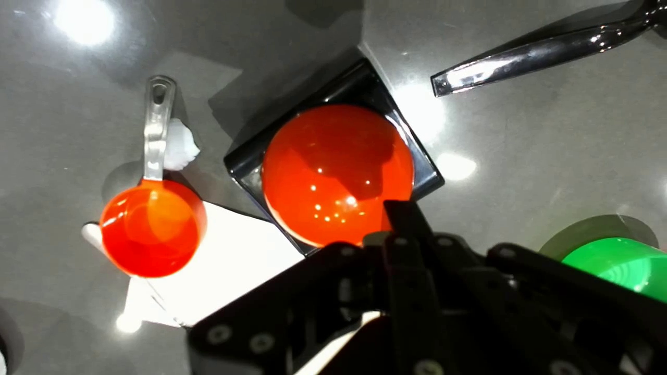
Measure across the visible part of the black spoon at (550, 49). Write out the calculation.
Actual size ≈ 1.9 cm
Endpoints: (547, 38), (556, 64)
Apparent size = sqrt((556 - 547)^2 + (64 - 38)^2) = 28 px
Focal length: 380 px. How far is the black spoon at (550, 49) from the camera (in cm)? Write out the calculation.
Depth = focal length * actual size / apparent size = 380 * 1.9 / 28 = 25.8 cm
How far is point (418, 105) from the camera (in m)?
0.295
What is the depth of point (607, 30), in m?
0.255
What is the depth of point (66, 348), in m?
0.407
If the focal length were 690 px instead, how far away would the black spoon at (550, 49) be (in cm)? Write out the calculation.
Depth = focal length * actual size / apparent size = 690 * 1.9 / 28 = 46.8 cm
